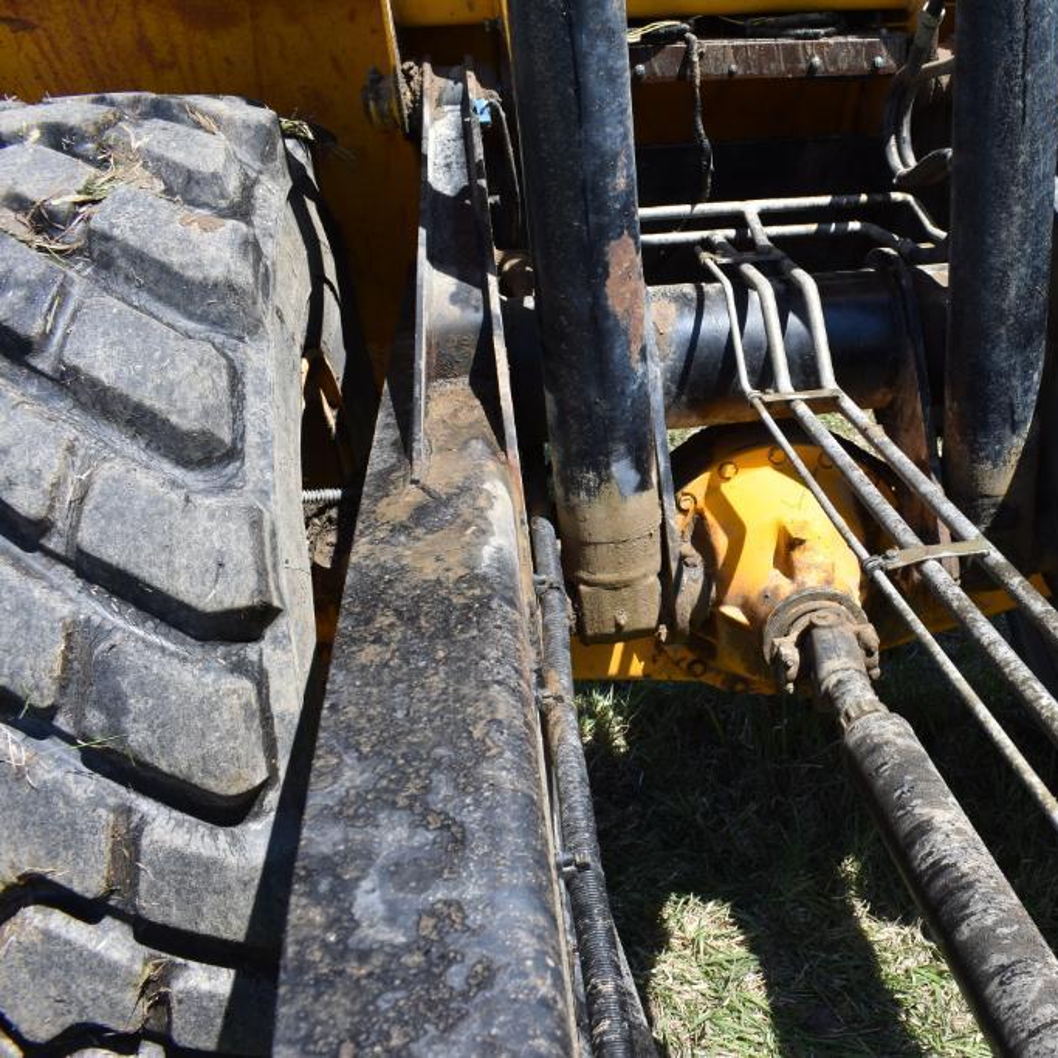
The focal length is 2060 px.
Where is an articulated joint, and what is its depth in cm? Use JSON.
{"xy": [817, 620], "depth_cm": 270.0}
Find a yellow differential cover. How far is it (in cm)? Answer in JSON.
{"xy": [744, 564], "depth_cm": 282.0}
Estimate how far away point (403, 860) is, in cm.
191.0
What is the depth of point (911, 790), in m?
2.35
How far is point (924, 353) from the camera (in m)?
2.94
